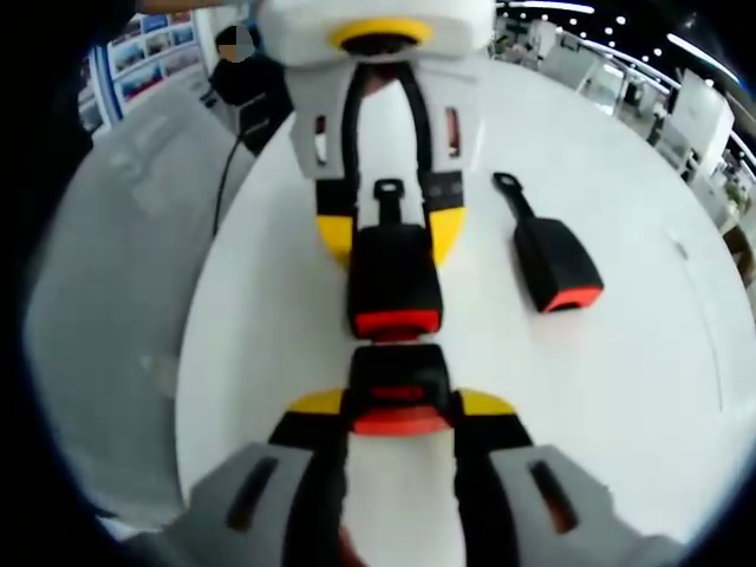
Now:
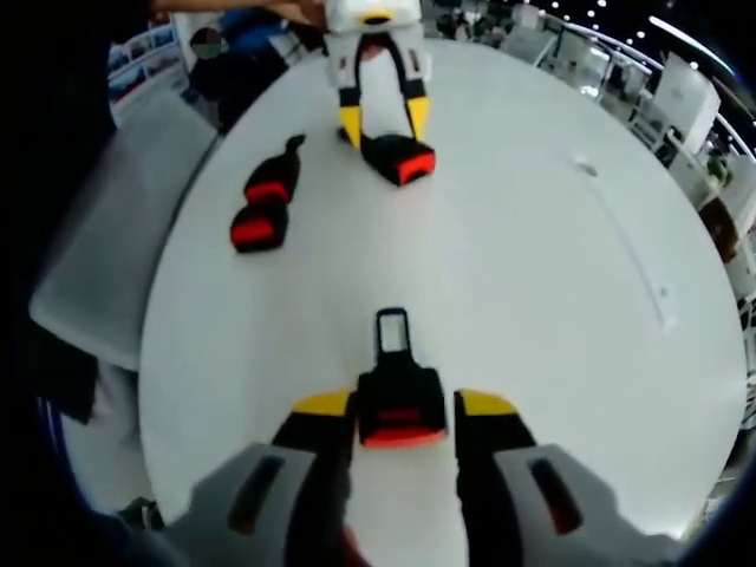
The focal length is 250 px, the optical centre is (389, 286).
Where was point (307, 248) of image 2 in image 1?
hidden
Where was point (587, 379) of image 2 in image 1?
out of view
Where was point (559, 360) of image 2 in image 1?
out of view
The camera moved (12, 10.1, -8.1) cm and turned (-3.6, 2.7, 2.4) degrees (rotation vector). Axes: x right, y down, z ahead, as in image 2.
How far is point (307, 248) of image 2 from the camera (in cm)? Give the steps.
Same point in image 1: hidden, so can't triangulate
Estimated depth ≈ 20.6 cm
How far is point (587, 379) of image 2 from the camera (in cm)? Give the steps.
Same point in image 1: out of view, so can't triangulate
Estimated depth ≈ 14.2 cm
